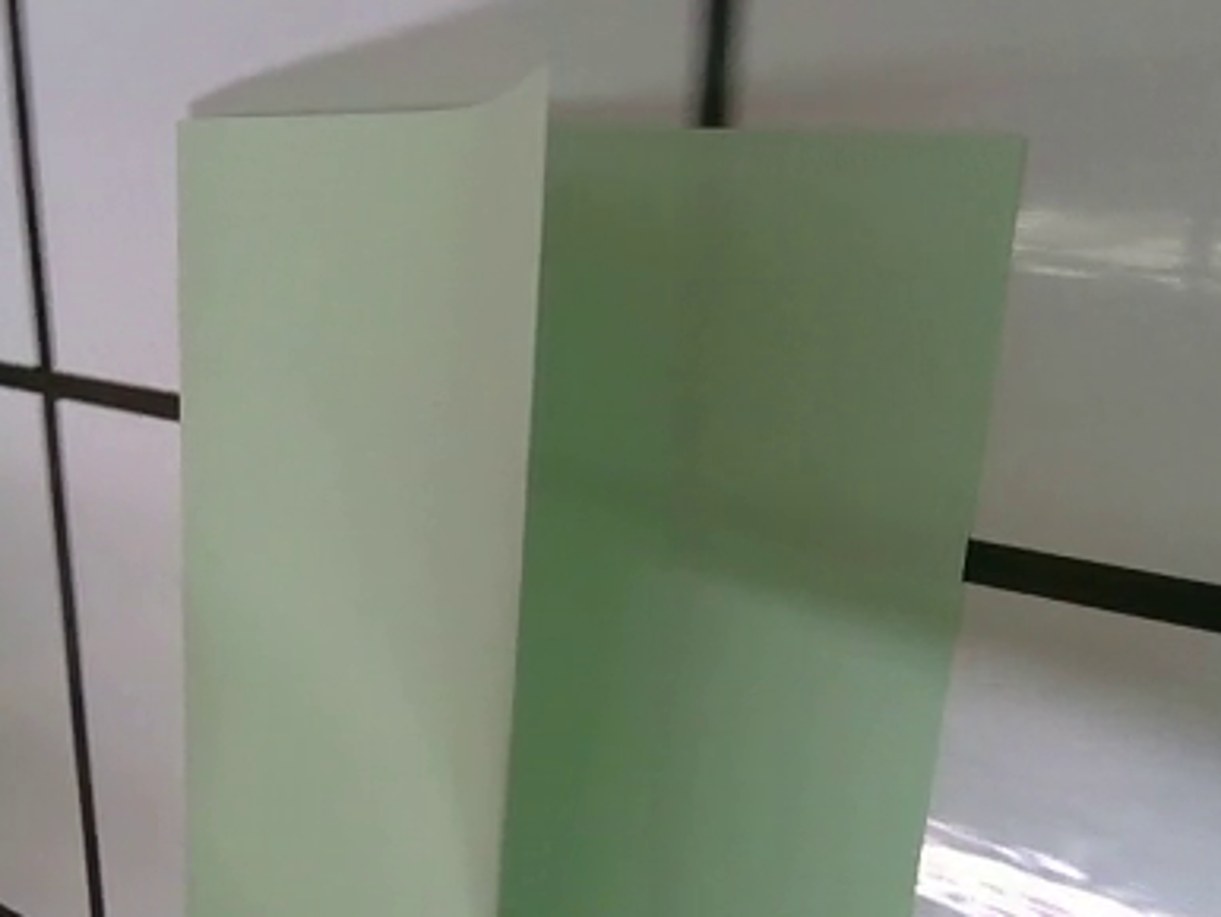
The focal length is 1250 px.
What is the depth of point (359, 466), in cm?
14.6
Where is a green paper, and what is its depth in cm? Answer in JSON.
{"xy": [770, 301], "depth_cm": 11.4}
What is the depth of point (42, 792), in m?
0.207
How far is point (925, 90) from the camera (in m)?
0.102
